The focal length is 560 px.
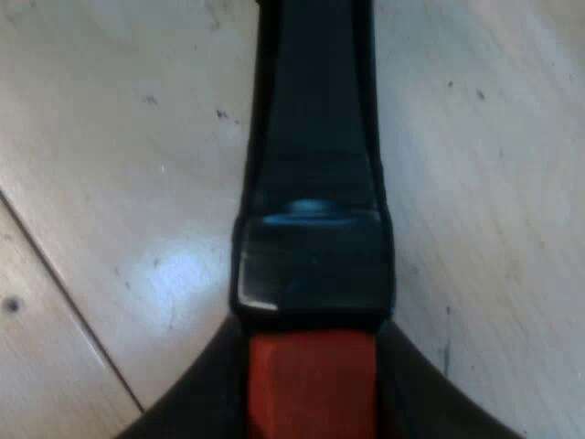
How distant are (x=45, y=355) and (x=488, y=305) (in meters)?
0.160

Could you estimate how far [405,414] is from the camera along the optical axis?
0.072 meters

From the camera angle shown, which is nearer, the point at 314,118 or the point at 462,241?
the point at 314,118

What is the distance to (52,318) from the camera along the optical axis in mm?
191

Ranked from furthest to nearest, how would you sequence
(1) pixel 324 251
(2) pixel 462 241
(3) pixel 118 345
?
(2) pixel 462 241
(3) pixel 118 345
(1) pixel 324 251

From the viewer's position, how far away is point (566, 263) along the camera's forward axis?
0.222 m

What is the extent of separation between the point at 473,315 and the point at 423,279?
2.4 cm

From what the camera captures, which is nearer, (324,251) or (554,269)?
(324,251)

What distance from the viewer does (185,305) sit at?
0.649ft

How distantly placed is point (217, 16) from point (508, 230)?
0.462 feet

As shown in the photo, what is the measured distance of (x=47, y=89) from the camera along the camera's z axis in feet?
0.666

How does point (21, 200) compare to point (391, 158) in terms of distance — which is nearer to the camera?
point (21, 200)

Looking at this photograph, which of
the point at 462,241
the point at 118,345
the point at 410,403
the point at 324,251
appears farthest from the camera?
the point at 462,241

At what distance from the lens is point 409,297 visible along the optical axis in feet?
0.691

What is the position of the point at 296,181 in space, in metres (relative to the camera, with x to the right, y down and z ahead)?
(-0.001, -0.008, 0.097)

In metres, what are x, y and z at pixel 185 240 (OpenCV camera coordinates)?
(-0.042, 0.004, 0.201)

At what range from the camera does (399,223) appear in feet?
0.704

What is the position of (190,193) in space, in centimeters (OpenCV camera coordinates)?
(-4.0, -1.3, 20.5)

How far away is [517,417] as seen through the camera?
0.688ft

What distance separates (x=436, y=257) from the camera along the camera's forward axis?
215 millimetres

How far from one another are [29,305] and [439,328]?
0.145 meters

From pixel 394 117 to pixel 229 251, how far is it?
0.275 ft

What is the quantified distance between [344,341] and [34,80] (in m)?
0.170
